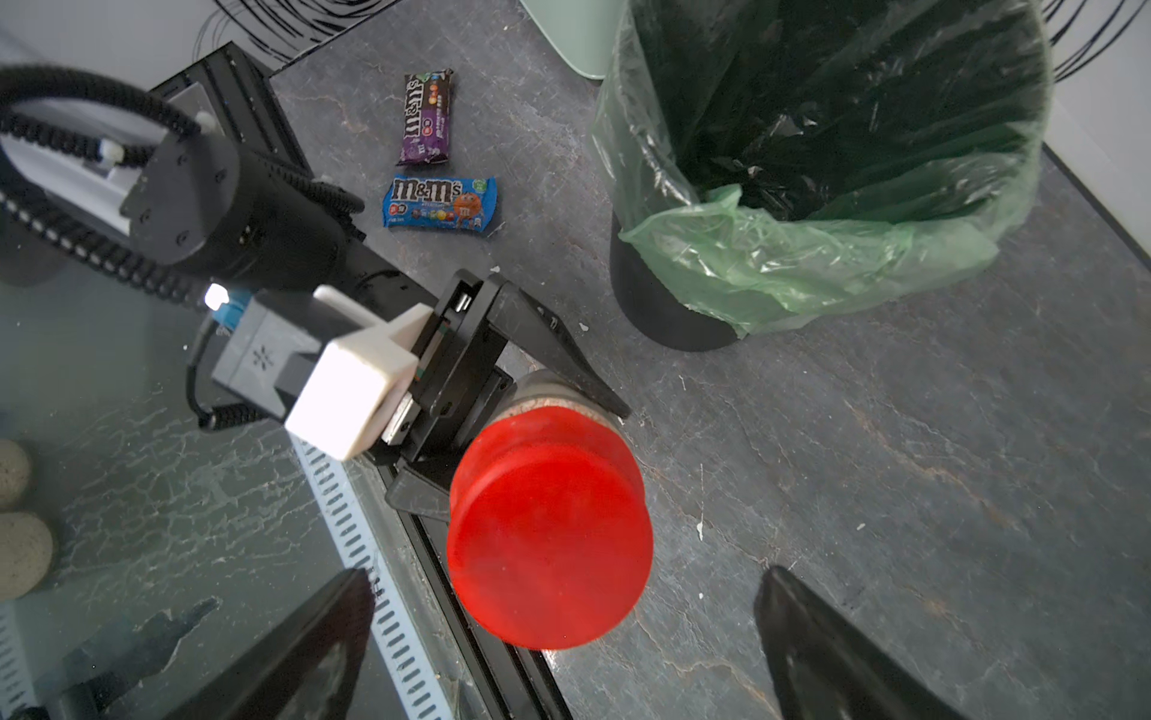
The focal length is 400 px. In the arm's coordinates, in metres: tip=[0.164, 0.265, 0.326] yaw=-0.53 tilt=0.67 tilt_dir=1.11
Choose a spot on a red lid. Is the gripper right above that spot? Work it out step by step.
Red lid: pixel (549, 531)
Spot straight below the gripper: (571, 559)
Offset right in the image ≈ -0.007 m
Offset up in the image ≈ 0.008 m
Image right, in the arm's axes = (cos(yaw), sin(yaw)) = (cos(-0.53), sin(-0.53)) = (0.863, -0.506)
Image up, in the arm's axes = (-sin(yaw), cos(yaw)) = (0.506, 0.863)
Move = offset right × image right + offset up × image up = -0.007 × (0.863, -0.506) + 0.008 × (0.506, 0.863) = (-0.002, 0.010) m
Target = tip + move = (0.164, 0.265) + (-0.002, 0.010) = (0.162, 0.275) m
Distance to move = √((-0.002)² + 0.010²) = 0.010 m
Lined up (within 0.02 m)? 0.010 < 0.02, so yes
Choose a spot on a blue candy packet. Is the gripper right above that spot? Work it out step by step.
Blue candy packet: pixel (453, 203)
Spot straight below the gripper: (571, 559)
Offset right in the image ≈ -0.144 m
Offset up in the image ≈ 0.279 m
Image right, in the arm's axes = (cos(yaw), sin(yaw)) = (cos(-0.53), sin(-0.53)) = (0.863, -0.506)
Image up, in the arm's axes = (-sin(yaw), cos(yaw)) = (0.506, 0.863)
Move = offset right × image right + offset up × image up = -0.144 × (0.863, -0.506) + 0.279 × (0.506, 0.863) = (0.017, 0.314) m
Target = tip + move = (0.164, 0.265) + (0.017, 0.314) = (0.181, 0.579) m
Distance to move = √(0.017² + 0.314²) = 0.314 m
Lined up (within 0.02 m)? 0.314 ≥ 0.02, so no
